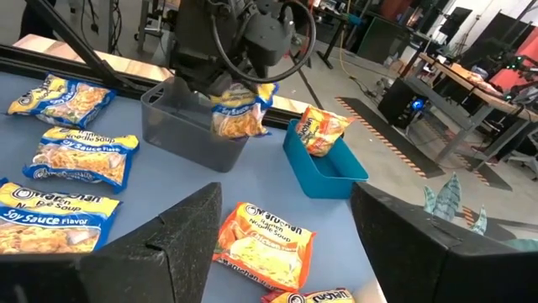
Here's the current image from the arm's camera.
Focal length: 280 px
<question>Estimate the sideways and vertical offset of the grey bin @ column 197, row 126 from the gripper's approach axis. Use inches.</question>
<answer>Left: 4.9 inches / down: 2.7 inches</answer>
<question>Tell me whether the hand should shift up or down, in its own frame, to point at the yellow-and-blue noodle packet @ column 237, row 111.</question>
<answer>Down</answer>
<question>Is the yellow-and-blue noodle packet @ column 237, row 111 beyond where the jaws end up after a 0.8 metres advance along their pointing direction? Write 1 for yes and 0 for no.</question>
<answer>0</answer>
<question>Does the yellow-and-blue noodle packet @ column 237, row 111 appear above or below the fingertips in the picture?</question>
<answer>Above</answer>
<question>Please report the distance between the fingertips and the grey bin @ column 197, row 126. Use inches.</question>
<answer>14.8 inches</answer>
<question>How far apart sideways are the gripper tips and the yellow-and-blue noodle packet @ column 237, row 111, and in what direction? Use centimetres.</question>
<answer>Left: 5.7 centimetres</answer>
